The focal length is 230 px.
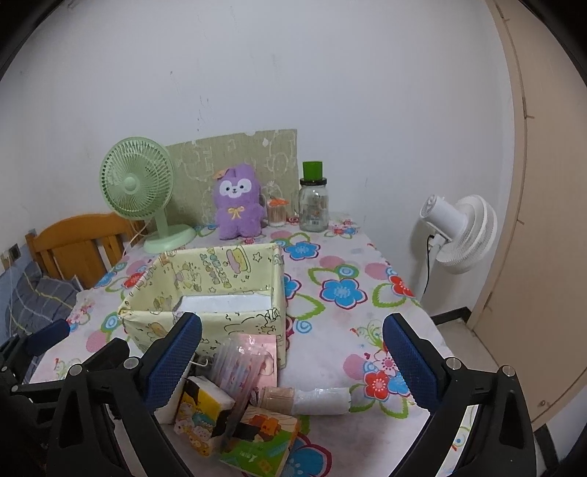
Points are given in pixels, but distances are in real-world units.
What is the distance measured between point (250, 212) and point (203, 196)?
0.710 feet

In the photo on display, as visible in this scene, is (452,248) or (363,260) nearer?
(363,260)

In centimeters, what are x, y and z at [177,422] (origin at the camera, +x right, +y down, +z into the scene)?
(-11.0, 16.5, 15.0)

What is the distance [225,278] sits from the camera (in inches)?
13.94

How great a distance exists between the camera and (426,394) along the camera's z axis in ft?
0.196

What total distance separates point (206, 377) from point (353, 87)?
793 millimetres

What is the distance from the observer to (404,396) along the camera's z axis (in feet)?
0.651

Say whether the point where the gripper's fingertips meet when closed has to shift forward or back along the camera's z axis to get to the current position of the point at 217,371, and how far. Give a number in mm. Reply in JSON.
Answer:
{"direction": "forward", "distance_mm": 59}

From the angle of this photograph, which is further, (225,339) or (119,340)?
(225,339)

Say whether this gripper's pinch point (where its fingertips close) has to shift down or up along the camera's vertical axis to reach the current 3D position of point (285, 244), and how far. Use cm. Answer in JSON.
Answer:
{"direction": "up", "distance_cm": 5.4}

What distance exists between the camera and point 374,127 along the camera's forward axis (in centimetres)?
62.2

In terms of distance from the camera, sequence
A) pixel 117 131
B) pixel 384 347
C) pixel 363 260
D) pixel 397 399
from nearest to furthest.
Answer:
pixel 397 399 → pixel 384 347 → pixel 363 260 → pixel 117 131

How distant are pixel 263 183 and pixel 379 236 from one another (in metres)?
0.456

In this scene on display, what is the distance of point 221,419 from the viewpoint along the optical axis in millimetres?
151

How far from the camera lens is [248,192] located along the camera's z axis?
1.973 feet

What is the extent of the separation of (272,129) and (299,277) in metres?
0.464

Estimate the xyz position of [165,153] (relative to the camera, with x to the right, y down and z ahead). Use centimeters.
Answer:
(-30.1, -23.3, 44.2)

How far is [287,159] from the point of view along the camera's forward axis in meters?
0.659

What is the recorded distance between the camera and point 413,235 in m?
0.810

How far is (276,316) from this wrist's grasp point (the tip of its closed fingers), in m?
0.087

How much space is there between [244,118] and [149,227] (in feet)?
1.658

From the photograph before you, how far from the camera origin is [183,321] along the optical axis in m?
0.096

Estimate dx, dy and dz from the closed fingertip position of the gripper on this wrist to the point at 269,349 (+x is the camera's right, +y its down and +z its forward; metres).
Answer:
(-0.023, 0.062, 0.085)

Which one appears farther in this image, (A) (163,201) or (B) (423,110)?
(B) (423,110)

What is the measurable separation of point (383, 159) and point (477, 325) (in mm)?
1157

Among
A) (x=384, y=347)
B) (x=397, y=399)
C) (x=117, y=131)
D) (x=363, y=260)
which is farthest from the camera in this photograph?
(x=117, y=131)

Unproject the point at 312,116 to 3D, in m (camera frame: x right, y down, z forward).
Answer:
(0.063, -0.411, 0.601)
